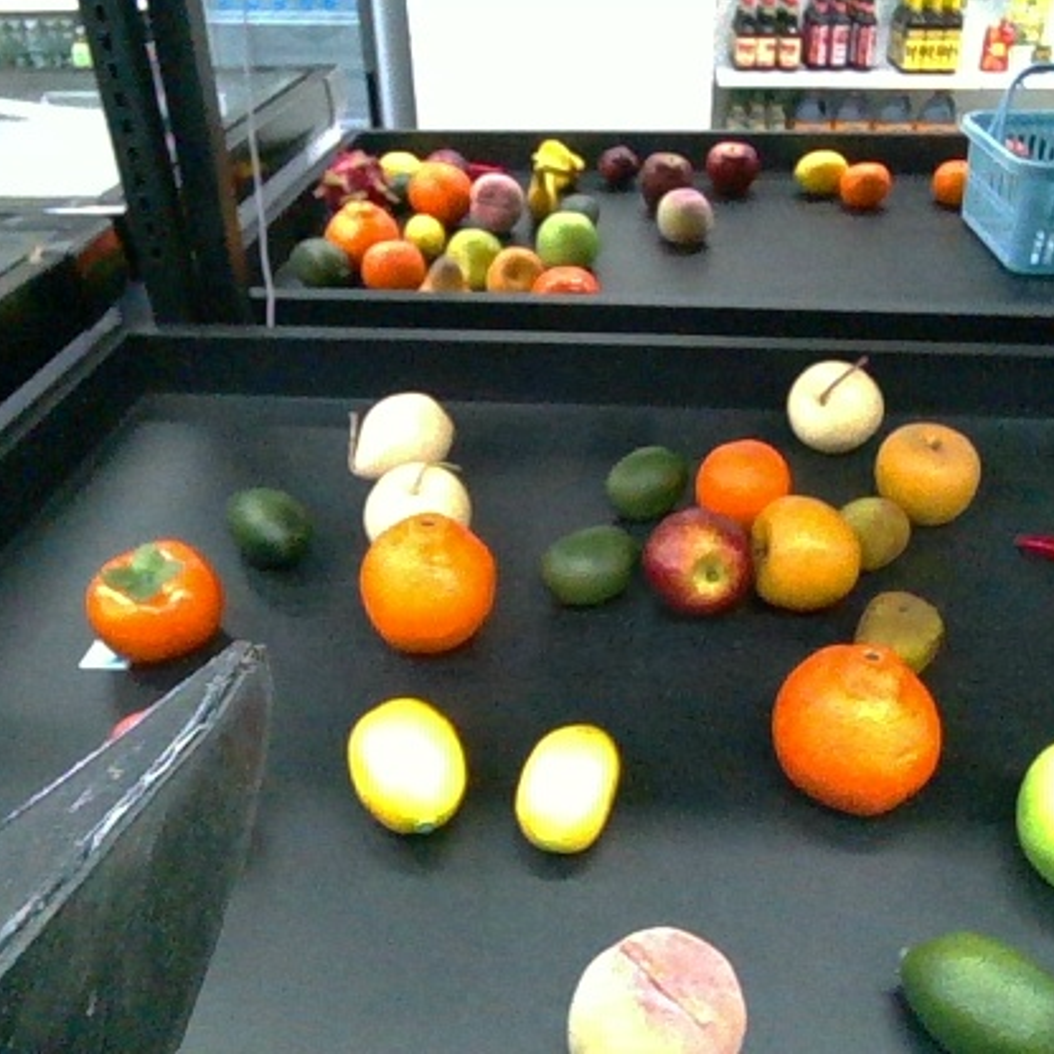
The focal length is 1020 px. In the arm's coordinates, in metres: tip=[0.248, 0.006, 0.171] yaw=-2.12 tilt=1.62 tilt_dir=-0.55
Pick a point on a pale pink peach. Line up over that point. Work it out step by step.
Pale pink peach: at (656, 994)
Spot straight below the gripper: below the picture
Error right in the picture ~ 0.011 m
Error up in the picture ~ 0.223 m
Picture right, in the arm's axes = (cos(yaw), sin(yaw)) = (cos(-2.12), sin(-2.12)) = (-0.522, -0.853)
Picture up, in the arm's axes = (-sin(yaw), cos(yaw)) = (0.853, -0.522)
Move = error right * picture right + error up * picture up = 0.011 * (-0.522, -0.853) + 0.223 * (0.853, -0.522) = (0.184, -0.126) m
New position = tip + move = (0.248, 0.006) + (0.184, -0.126) = (0.432, -0.120) m
Length of the move = sqrt(0.184**2 + (-0.126)**2) = 0.223 m
Lined up to begin with (within 0.02 m)? 0.223 >= 0.02, so no
